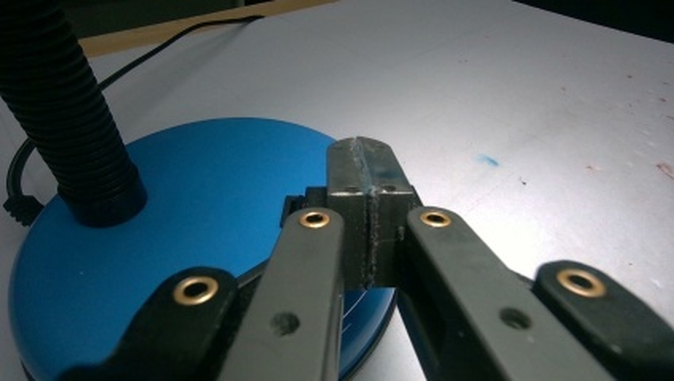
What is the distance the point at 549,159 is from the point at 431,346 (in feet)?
0.585

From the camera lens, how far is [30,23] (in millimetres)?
83

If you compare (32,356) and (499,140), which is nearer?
(32,356)

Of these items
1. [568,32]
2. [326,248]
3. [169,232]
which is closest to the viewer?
[326,248]

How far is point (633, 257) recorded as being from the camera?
154mm

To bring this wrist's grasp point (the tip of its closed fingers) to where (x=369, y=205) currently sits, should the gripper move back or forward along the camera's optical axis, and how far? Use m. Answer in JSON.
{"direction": "back", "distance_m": 0.026}

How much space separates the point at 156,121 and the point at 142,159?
7.1 centimetres

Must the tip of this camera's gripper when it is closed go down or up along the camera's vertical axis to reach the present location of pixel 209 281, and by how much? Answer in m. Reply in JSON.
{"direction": "down", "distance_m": 0.020}

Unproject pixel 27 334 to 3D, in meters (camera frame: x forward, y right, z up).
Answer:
(0.099, -0.089, -0.041)

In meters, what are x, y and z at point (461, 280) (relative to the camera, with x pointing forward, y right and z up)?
(0.057, 0.021, -0.015)

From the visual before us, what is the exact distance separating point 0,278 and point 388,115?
0.680 ft

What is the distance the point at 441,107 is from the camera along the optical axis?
0.239 m

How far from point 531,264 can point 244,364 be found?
0.470ft

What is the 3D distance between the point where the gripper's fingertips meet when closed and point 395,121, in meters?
0.127

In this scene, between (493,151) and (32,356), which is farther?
(493,151)

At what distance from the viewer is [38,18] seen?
3.28 inches

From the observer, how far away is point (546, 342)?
46 mm

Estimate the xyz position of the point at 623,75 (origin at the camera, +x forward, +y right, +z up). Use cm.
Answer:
(29.0, 24.3, 9.8)

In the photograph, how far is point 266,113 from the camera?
22.3 centimetres

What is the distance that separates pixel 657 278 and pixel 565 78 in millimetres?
193

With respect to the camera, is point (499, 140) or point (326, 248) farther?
point (499, 140)

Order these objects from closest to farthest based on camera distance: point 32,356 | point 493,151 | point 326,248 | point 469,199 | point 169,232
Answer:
point 326,248
point 32,356
point 169,232
point 469,199
point 493,151

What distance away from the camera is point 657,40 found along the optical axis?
0.355 metres

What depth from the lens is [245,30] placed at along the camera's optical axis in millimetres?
320

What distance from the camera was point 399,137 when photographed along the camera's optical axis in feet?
0.694

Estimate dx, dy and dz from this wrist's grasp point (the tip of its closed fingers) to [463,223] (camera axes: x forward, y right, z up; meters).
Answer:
(-0.034, 0.022, -0.012)

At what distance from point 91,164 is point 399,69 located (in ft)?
0.761
